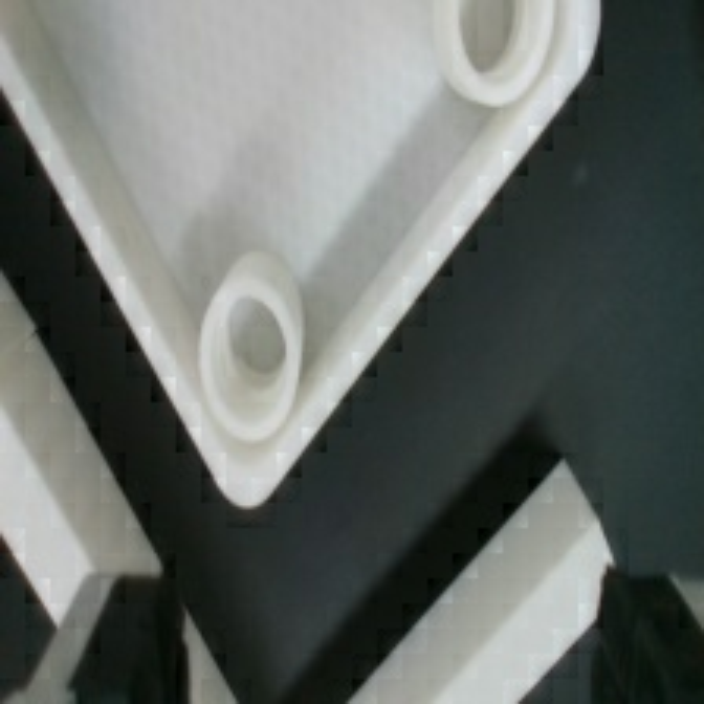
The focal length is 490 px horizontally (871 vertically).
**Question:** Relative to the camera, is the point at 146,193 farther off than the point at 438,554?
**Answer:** No.

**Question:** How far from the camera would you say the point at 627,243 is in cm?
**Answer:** 19.4 cm.

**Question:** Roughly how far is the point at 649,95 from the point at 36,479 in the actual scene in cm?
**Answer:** 23.3 cm.

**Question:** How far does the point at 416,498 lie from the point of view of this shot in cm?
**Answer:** 20.9 cm.

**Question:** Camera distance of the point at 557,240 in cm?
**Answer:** 19.3 cm.

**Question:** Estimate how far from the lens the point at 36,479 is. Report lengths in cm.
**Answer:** 17.1 cm.

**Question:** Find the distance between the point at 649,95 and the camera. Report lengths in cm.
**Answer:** 18.5 cm.

